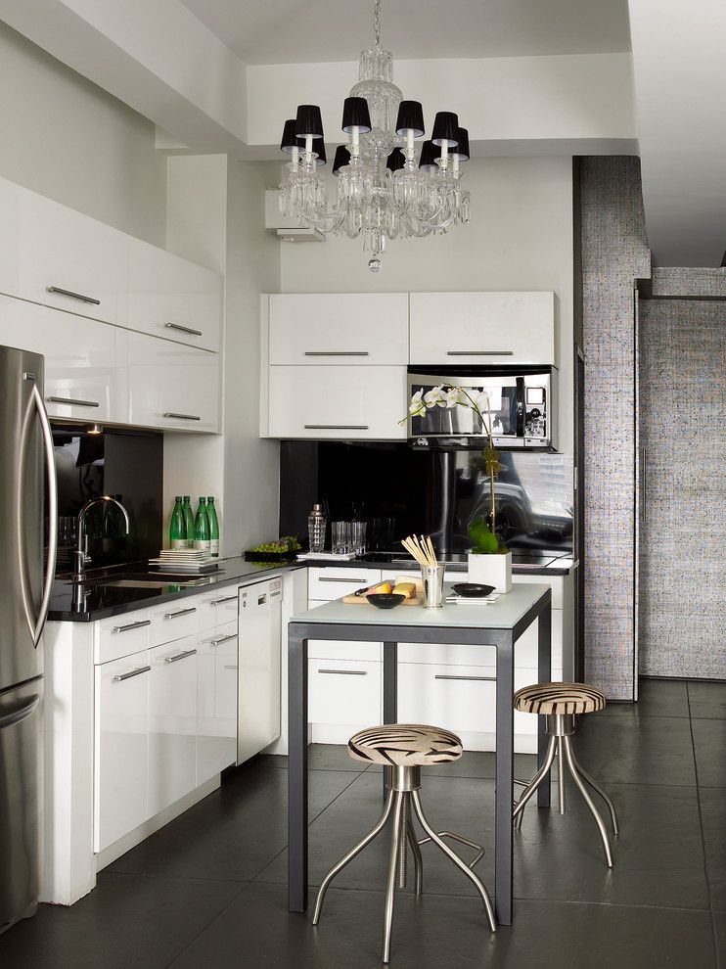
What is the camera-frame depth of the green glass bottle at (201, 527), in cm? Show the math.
Opposite edges: (202, 496), (202, 550)
Actual size across the view ≈ 26.0 cm
Apparent size = 550 - 496 = 54 px
Focal length ≈ 1090 px
Distance from the camera = focal length * actual size / apparent size = 1090 * 26.0 / 54 = 524.8 cm
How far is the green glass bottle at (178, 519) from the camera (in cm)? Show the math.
Opposite edges: (177, 496), (177, 548)
Actual size across the view ≈ 25.2 cm
Apparent size = 548 - 496 = 52 px
Distance from the camera = focal length * actual size / apparent size = 1090 * 25.2 / 52 = 528.2 cm
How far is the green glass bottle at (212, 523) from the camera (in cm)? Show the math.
Opposite edges: (211, 496), (216, 557)
Actual size across the view ≈ 29.8 cm
Apparent size = sqrt((216 - 211)^2 + (557 - 496)^2) = 61 px
Distance from the camera = focal length * actual size / apparent size = 1090 * 29.8 / 61 = 532.5 cm
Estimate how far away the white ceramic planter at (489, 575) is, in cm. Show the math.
Opposite edges: (467, 573), (511, 573)
Actual size across the view ≈ 17.4 cm
Apparent size = 511 - 467 = 44 px
Distance from the camera = focal length * actual size / apparent size = 1090 * 17.4 / 44 = 431.0 cm
